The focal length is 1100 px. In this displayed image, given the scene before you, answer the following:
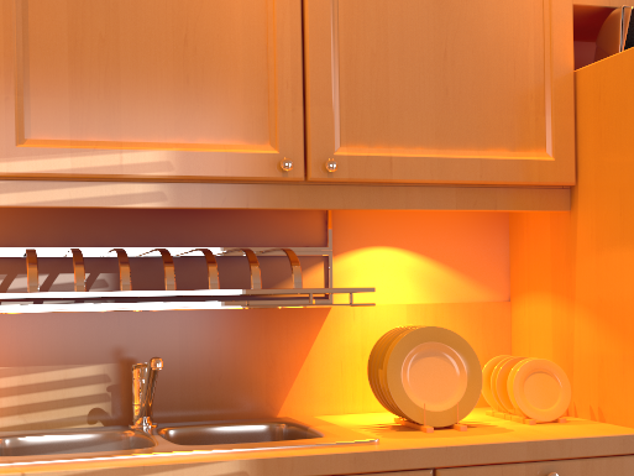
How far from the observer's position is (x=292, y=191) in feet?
7.16

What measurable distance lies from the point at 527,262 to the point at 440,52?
1.88ft

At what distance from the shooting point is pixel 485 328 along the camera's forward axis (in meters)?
2.61

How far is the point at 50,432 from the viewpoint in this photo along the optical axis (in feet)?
7.16

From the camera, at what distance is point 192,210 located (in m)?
2.43

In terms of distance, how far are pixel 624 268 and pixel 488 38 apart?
0.56 m

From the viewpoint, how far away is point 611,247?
220cm

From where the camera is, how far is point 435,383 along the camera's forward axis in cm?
219

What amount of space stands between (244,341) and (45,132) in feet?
2.21

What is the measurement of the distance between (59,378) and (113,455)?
54 cm

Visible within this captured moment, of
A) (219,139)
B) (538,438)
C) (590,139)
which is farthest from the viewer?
(590,139)

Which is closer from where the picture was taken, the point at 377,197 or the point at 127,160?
the point at 127,160

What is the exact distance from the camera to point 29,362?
231 centimetres

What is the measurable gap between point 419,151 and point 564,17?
0.44 metres

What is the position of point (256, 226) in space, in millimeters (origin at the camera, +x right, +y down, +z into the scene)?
(-135, -24, 2467)

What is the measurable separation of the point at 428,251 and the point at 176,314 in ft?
2.01

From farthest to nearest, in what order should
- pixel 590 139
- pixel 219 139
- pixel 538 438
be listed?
pixel 590 139
pixel 219 139
pixel 538 438

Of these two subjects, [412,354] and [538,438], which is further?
[412,354]

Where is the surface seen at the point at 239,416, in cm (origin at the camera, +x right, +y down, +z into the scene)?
(-17, 40, 242)

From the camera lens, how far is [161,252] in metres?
2.16

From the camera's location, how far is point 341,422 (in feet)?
7.66

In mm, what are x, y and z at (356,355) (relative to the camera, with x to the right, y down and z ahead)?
(91, 271, 2511)

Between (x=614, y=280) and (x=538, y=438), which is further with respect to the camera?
(x=614, y=280)
